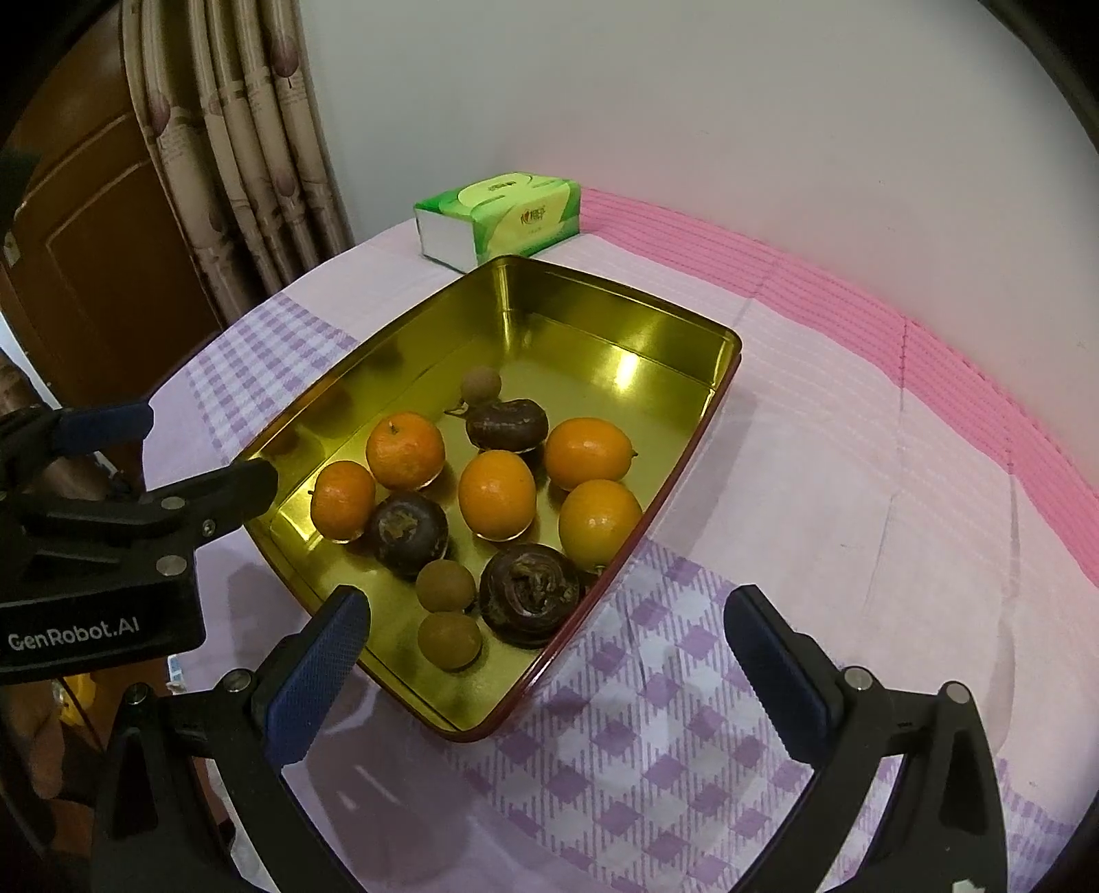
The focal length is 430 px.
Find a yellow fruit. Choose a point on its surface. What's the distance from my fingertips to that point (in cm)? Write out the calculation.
Where the fingertips would meet: at (549, 583), depth ≈ 12.9 cm
Yellow fruit: at (601, 513), depth ≈ 16.7 cm
Forward = object depth − fingertip depth = 16.7 − 12.9 = 3.8 cm
Right of the fingertips ≈ 2.1 cm
Down from the fingertips ≈ -1.8 cm
Total distance = √(forward² + right² + down²) = √(3.8² + 2.1² + (-1.8)²) = 4.7 cm
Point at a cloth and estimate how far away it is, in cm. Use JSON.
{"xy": [860, 479], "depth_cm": 20.6}
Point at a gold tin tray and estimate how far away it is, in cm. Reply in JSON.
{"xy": [574, 342], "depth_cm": 27.6}
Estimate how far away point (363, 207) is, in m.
0.842
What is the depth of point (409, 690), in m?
0.153
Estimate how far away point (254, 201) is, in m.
0.694
